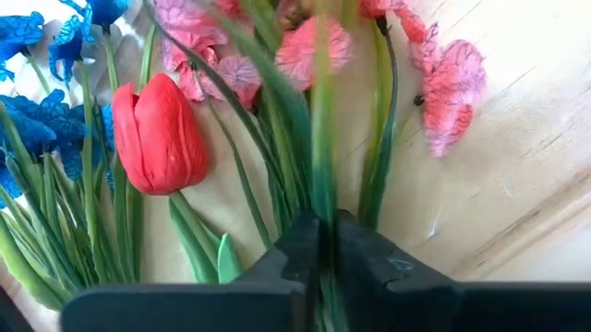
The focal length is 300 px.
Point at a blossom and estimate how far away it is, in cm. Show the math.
Pixel: (161, 144)
Edge pixels: (141, 92), (176, 190)
Span in the image = sqrt((176 - 141)^2 + (190 - 92)^2) = 104 px
Physical span: about 3.6 cm
Distance = focal length * physical span / span in the image = 300 * 3.6 / 104 = 10.4 cm
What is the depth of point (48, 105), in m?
0.12
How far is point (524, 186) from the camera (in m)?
0.09
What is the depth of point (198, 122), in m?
0.12
